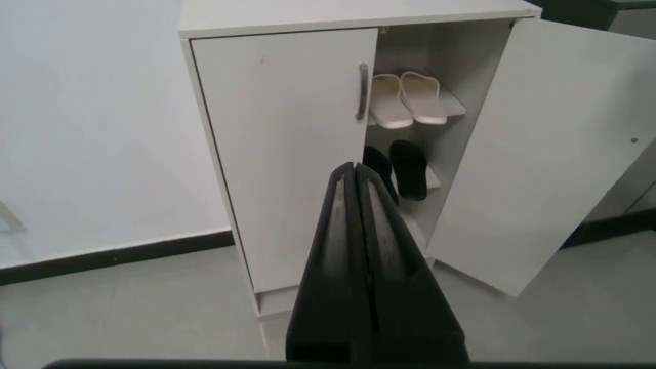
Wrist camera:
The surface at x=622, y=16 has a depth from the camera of 603 mm.
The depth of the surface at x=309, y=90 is 536 mm.
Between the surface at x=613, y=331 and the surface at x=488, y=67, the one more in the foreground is the surface at x=488, y=67.
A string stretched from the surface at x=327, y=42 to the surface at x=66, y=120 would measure 684 mm.
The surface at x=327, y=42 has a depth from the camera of 489 mm.
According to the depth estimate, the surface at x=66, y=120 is 787 mm from the camera.
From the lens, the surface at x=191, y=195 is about 1031 mm away.
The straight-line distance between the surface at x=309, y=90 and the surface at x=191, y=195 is 653 mm.
